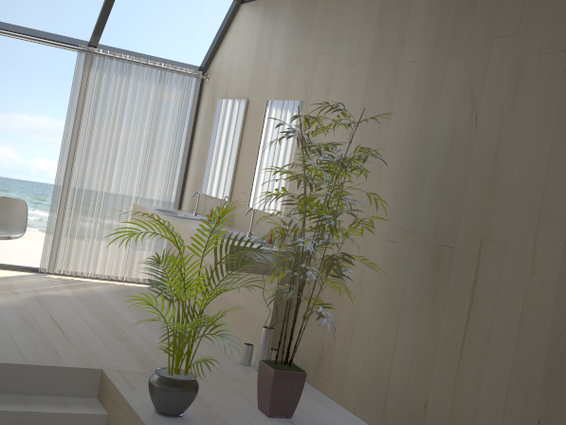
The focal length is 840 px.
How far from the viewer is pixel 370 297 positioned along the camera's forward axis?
4965 mm

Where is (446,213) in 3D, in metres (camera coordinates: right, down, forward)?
(0.85, 0.01, 4.43)

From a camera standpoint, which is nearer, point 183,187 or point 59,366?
point 59,366

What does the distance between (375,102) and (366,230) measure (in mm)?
800

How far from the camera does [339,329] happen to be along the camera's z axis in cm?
522

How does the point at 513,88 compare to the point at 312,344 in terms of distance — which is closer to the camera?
the point at 513,88

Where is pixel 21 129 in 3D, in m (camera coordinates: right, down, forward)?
(-5.40, -1.71, 17.14)

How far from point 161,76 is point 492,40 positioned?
4.20 m

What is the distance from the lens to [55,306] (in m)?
6.34

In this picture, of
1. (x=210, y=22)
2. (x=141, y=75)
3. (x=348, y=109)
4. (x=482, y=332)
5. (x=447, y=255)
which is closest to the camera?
(x=482, y=332)

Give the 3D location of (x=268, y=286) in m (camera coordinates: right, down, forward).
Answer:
(-0.10, 0.52, 5.87)

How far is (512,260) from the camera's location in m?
3.94

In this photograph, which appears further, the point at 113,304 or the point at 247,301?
the point at 113,304

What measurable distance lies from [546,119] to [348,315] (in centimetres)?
185

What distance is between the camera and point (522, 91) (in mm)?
4022

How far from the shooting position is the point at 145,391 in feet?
15.2

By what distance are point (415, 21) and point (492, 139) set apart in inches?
43.3

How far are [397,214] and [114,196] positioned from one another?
367cm

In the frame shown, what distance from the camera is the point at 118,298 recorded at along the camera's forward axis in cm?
714

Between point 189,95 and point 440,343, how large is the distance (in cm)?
433

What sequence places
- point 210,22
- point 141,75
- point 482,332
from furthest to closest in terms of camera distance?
point 210,22
point 141,75
point 482,332

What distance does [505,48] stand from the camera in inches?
164

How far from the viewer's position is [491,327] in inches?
158
